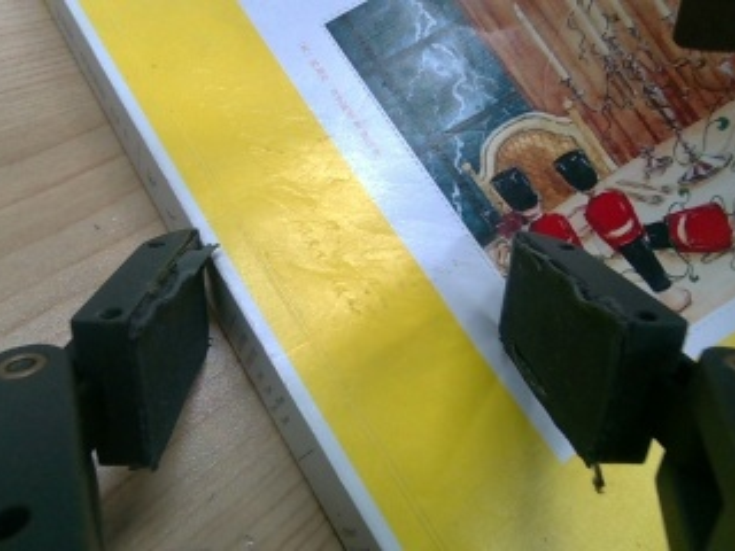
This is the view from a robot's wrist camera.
camera-to-spot at (10, 359) distance - 2.4 inches
camera-to-spot at (152, 70) distance - 4.5 inches
camera-to-spot at (228, 216) distance - 4.0 inches
camera-to-spot at (88, 329) distance - 2.4 inches
camera-to-spot at (600, 198) distance - 5.2 inches
